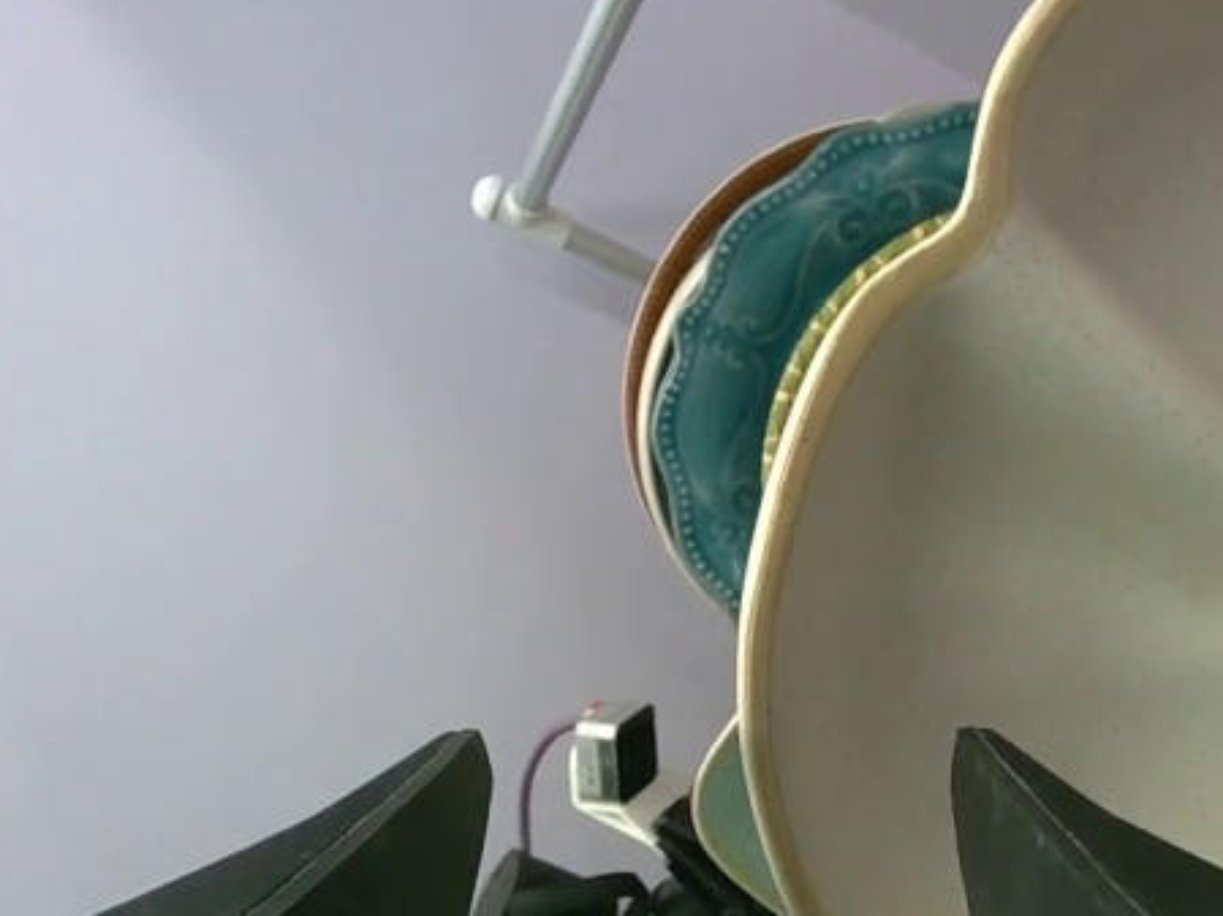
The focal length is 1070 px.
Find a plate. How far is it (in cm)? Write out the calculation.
Position in the image: (892, 175)
Endpoints: (672, 526), (892, 117)
Size in pixels = sqrt((892 - 672)**2 + (526 - 117)**2) = 464 px
Physical size ~ 15.2 cm
Distance from the camera = focal length * physical size / size in pixels = 1070 * 15.2 / 464 = 35.1 cm
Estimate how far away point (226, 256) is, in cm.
72.1
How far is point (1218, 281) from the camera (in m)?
0.16
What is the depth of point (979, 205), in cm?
12.9
